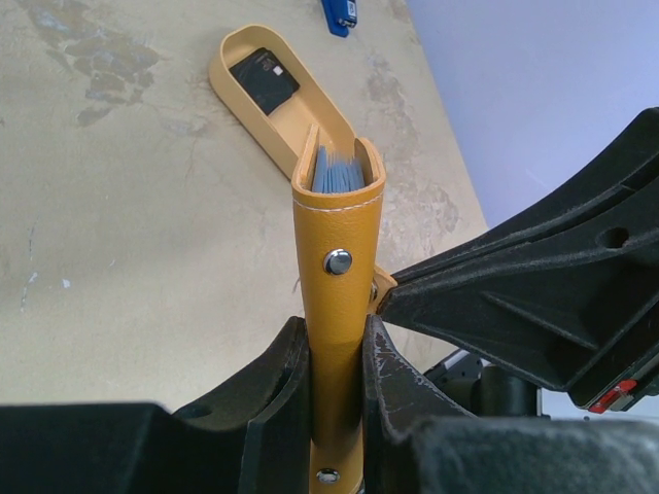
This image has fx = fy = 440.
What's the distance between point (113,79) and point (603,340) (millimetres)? 451
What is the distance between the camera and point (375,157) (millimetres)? 110
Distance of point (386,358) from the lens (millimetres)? 100
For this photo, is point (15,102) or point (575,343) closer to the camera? point (575,343)
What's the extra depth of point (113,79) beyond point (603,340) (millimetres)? 280
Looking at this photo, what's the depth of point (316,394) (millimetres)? 117
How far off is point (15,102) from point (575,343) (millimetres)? 436
